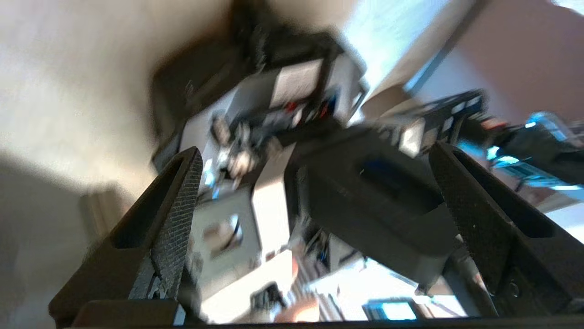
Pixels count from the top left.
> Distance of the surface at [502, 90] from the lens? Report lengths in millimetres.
1182
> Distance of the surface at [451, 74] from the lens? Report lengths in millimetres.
1326
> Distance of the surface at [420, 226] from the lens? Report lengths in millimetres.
361
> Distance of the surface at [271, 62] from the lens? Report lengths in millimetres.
523
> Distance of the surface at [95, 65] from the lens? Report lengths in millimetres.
625
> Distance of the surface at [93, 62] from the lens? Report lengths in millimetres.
616
